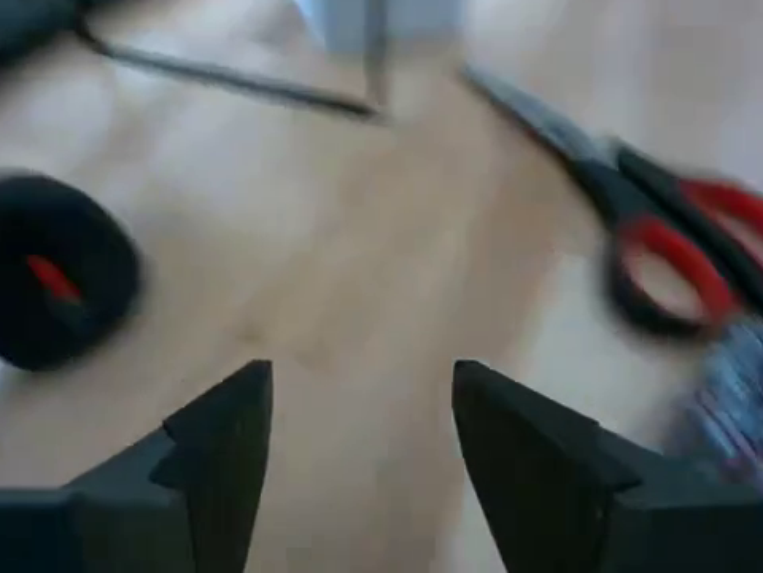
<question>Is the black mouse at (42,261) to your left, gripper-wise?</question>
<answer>yes</answer>
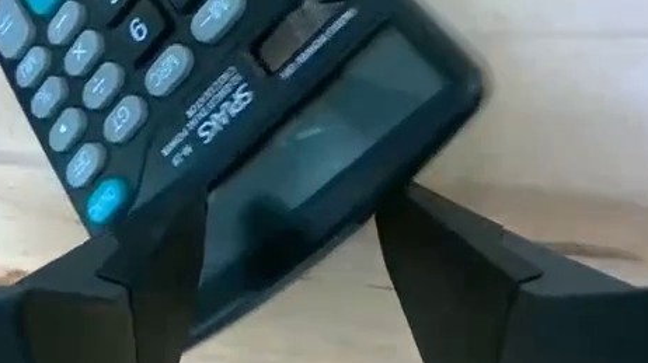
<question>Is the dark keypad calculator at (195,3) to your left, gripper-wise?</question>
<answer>yes</answer>
